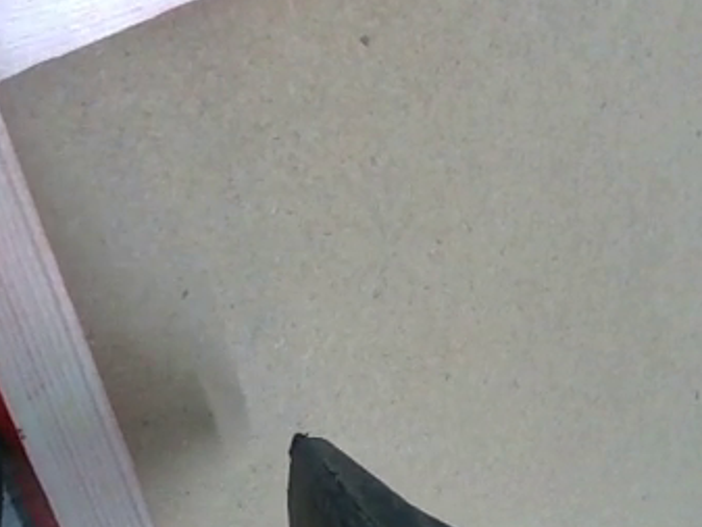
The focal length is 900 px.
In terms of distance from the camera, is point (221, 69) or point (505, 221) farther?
point (505, 221)

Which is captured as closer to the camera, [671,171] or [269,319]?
[269,319]

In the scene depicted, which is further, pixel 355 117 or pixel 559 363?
pixel 559 363

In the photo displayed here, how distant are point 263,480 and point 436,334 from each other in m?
0.048

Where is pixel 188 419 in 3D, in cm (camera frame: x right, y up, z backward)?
(-2.9, -2.8, -15.6)

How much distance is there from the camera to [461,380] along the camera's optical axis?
0.658ft

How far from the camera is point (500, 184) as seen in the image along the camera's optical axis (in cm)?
19.5

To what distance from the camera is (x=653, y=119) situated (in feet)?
0.729

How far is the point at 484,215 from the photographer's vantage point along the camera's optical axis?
194 millimetres

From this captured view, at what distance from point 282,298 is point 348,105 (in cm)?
3.6

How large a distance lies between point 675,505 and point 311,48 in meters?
0.180

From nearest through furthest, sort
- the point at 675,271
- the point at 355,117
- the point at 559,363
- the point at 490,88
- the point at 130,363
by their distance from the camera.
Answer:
1. the point at 130,363
2. the point at 355,117
3. the point at 490,88
4. the point at 559,363
5. the point at 675,271

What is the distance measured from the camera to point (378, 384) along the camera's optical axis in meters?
0.185

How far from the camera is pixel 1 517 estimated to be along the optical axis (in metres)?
0.139

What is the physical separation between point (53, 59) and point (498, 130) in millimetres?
95

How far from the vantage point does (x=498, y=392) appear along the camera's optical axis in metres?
0.209

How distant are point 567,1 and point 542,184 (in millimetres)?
36

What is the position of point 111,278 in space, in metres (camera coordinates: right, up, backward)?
(-0.038, -0.002, -0.140)

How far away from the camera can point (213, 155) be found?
149mm

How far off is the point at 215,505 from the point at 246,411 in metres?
0.019

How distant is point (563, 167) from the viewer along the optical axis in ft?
0.675

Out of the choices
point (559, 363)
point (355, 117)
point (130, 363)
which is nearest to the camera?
point (130, 363)

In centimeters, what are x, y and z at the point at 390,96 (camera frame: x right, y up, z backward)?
(0.6, 3.0, -17.0)
